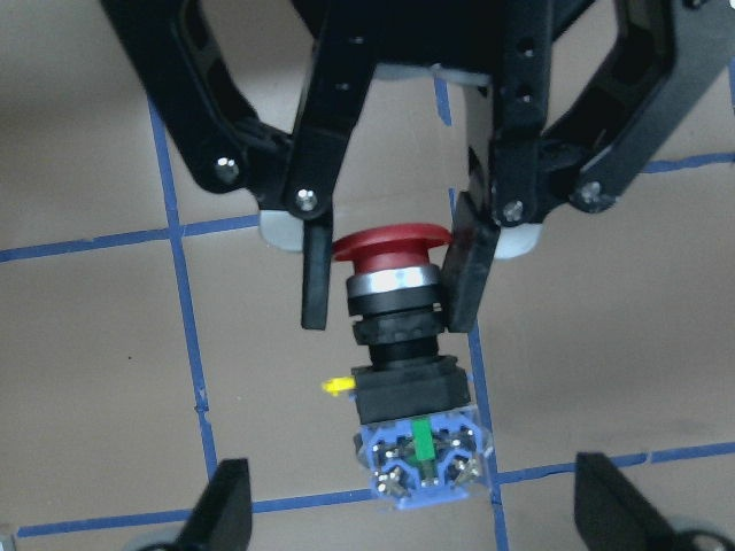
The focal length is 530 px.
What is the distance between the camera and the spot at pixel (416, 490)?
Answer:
153 millimetres
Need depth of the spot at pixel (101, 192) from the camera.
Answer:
456 millimetres
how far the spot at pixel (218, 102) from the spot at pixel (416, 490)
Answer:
117 millimetres
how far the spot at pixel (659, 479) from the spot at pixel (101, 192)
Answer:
532 millimetres
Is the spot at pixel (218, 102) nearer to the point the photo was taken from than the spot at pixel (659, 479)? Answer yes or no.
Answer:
yes
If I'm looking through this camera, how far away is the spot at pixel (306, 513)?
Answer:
463 millimetres
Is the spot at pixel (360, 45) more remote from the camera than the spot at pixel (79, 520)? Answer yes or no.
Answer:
no
